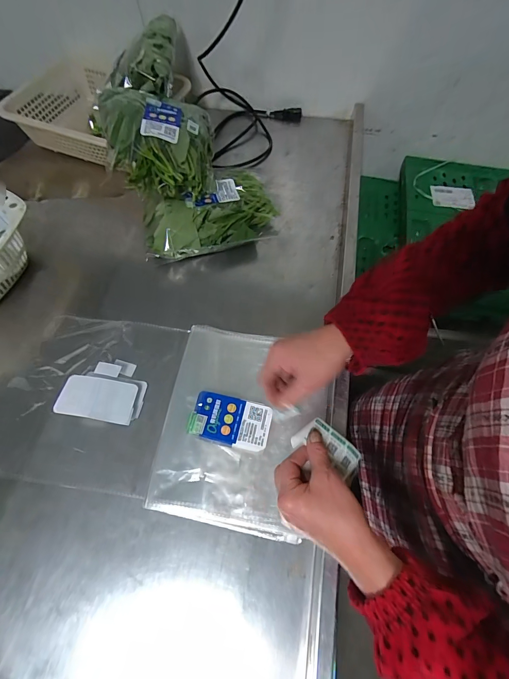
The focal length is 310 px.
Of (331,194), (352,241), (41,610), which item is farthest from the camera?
(331,194)

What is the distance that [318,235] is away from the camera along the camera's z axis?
0.59m

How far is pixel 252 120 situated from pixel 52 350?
678 mm

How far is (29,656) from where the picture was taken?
1.123ft

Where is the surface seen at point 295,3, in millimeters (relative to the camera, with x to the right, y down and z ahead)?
(84, -681, 628)

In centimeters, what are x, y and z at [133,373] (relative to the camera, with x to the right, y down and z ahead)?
(-18.8, 5.3, 48.3)

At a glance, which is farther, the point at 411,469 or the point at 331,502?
the point at 411,469

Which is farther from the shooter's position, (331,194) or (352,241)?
(331,194)

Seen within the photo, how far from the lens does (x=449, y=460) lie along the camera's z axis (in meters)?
0.32

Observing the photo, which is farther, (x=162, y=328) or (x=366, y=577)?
(x=162, y=328)

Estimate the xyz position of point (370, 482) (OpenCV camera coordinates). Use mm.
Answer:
(222, 274, 592)

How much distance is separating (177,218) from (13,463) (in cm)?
43.9

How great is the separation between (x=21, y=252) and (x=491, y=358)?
0.68 meters

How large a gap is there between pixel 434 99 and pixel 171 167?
62.3cm

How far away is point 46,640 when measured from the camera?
1.140ft

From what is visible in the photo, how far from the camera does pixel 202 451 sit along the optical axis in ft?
1.36

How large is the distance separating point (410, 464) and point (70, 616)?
1.497 ft

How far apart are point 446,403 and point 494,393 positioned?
150mm

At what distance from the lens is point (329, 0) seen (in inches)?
23.37

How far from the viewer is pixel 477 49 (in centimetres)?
62.6

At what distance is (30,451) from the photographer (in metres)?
0.42

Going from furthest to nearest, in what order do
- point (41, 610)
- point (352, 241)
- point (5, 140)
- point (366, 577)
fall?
1. point (5, 140)
2. point (352, 241)
3. point (41, 610)
4. point (366, 577)

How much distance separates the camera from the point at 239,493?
1.306 ft
